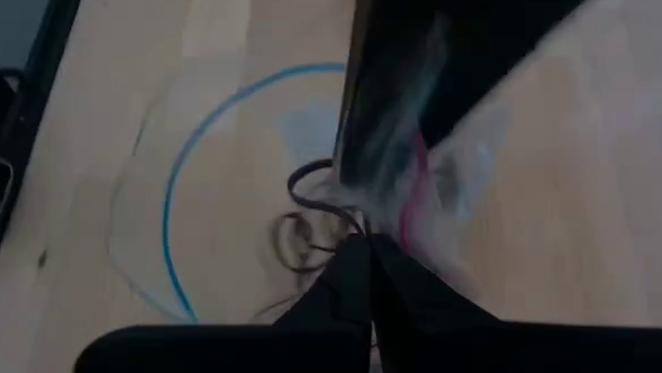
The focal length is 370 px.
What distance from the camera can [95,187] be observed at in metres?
0.214

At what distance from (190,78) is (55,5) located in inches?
4.48

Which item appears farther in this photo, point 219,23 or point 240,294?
point 219,23

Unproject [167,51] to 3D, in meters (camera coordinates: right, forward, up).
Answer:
(-0.112, 0.250, 0.093)

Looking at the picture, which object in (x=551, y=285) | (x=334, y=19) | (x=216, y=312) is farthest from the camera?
(x=334, y=19)

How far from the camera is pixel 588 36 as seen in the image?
290 millimetres

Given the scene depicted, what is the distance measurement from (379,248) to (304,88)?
0.182m

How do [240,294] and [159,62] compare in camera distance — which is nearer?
[240,294]

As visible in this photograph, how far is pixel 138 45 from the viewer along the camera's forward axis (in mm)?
250

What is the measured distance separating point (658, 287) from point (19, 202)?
385 mm

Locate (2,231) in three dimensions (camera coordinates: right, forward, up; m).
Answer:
(-0.182, 0.200, -0.025)

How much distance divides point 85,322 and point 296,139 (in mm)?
155

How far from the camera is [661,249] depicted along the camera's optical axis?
234 millimetres

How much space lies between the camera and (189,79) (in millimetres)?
244

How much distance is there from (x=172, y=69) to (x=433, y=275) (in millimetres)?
235

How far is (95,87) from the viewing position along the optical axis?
9.31 inches

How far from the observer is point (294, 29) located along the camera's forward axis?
0.266 m

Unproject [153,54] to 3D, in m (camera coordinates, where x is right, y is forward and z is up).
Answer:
(-0.122, 0.248, 0.090)

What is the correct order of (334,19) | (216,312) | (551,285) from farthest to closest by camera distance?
(334,19), (551,285), (216,312)

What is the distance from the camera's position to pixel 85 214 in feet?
0.684

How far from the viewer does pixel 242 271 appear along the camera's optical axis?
20.6 cm

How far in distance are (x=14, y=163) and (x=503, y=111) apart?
1.021 feet
